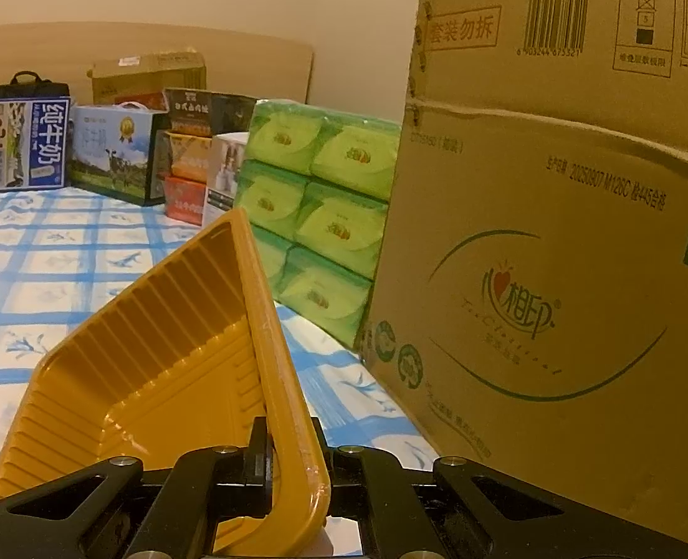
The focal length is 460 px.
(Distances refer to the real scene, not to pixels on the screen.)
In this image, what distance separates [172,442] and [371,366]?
0.266 meters

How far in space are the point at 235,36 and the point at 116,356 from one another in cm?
177.2

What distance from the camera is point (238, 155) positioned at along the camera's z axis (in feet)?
2.231

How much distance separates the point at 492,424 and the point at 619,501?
11.9 centimetres

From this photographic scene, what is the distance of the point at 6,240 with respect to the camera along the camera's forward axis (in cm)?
60.7

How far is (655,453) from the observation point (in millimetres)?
196

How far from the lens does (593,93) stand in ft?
0.753

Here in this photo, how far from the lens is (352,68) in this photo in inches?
65.65

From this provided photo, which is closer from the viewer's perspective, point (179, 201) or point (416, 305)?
point (416, 305)

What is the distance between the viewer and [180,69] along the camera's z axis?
1.491 metres

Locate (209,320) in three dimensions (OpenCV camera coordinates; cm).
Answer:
(-9.7, 2.9, 32.5)

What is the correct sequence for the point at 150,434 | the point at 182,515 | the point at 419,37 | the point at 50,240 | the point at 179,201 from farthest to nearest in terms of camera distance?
1. the point at 179,201
2. the point at 50,240
3. the point at 419,37
4. the point at 150,434
5. the point at 182,515

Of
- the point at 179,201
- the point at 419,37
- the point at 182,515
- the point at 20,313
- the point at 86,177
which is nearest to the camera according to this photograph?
the point at 182,515

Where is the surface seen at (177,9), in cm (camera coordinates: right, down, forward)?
(-63.7, -112.8, 159.1)

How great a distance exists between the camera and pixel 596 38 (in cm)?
22.0

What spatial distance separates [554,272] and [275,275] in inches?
15.49

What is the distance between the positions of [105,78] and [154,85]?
18.7 cm

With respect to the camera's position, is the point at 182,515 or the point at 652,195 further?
the point at 652,195

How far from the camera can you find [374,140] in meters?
0.489

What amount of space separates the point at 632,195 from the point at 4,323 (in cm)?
55.7

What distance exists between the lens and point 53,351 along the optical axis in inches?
12.37

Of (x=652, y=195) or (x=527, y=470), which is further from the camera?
(x=527, y=470)

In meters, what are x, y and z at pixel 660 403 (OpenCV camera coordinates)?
(0.169, 0.060, 0.197)
